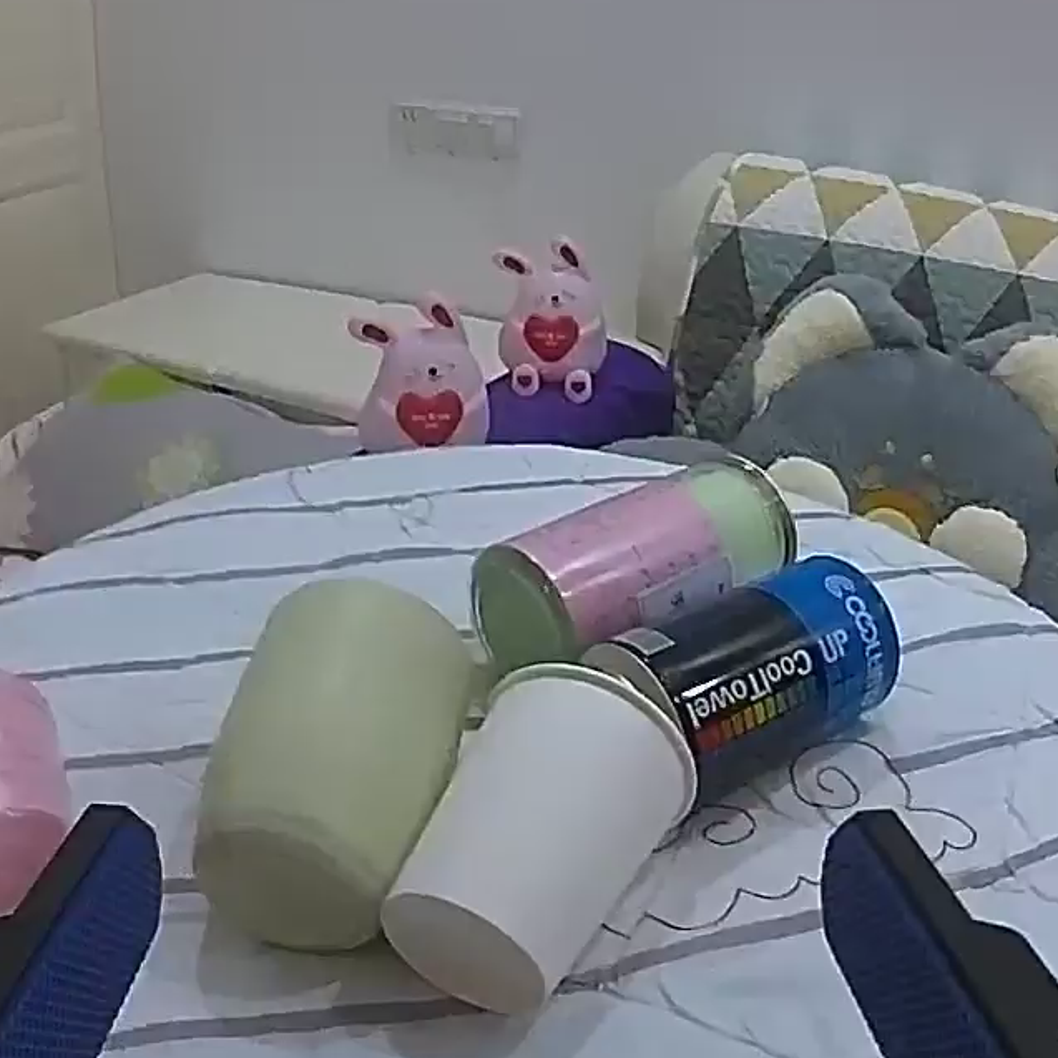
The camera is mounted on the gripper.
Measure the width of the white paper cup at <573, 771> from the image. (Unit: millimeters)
About 58 millimeters.
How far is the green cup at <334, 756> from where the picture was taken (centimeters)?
About 28.8 centimeters.
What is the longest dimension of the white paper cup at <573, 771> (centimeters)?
About 10.4 centimeters.
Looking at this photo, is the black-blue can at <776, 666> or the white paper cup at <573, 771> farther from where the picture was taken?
The black-blue can.
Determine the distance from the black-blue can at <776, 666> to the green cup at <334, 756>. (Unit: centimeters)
About 15.0 centimeters.
